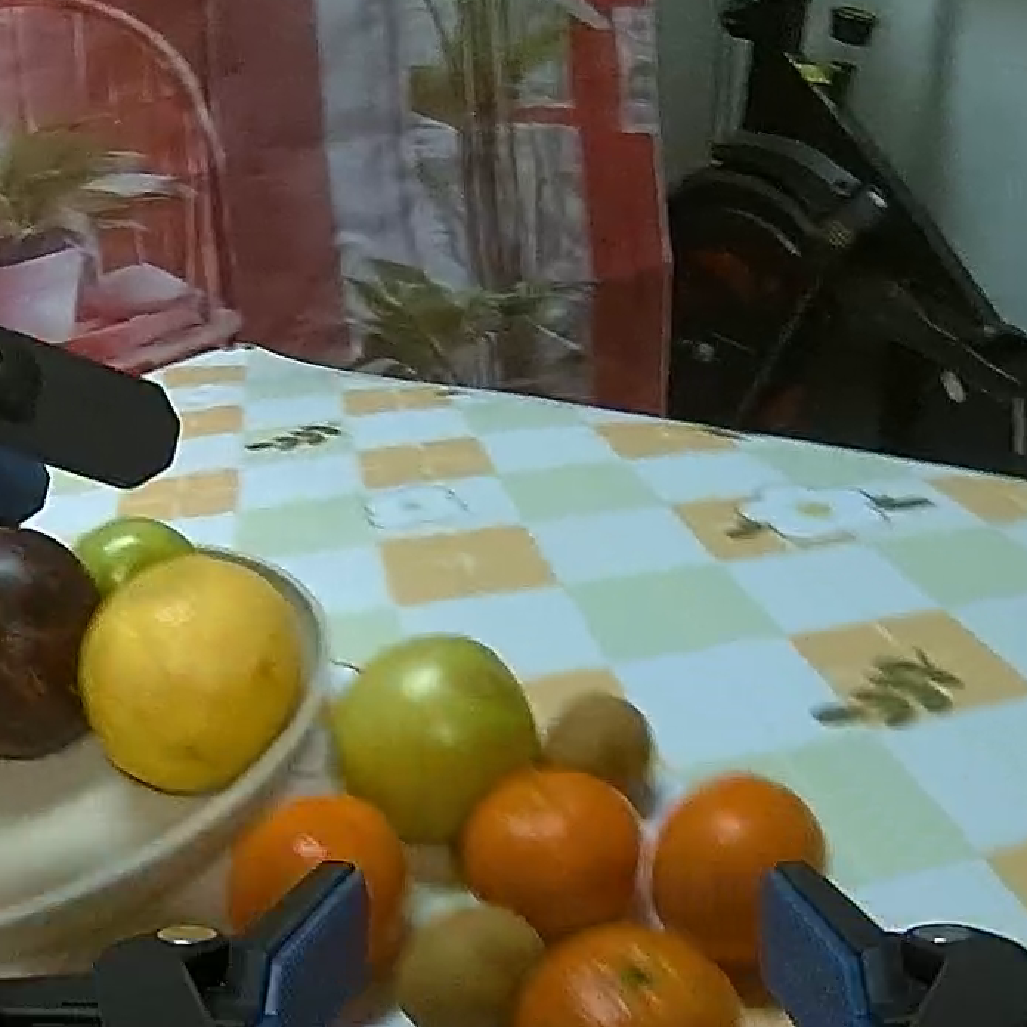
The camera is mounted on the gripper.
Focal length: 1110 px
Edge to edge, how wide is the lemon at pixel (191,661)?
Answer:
approximately 0.058 m
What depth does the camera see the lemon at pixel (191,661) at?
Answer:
approximately 0.244 m
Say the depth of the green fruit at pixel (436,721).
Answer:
approximately 0.236 m
